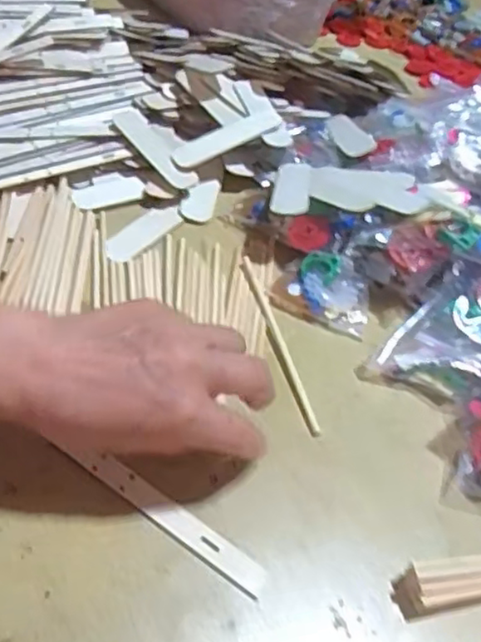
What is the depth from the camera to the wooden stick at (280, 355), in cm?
45.5
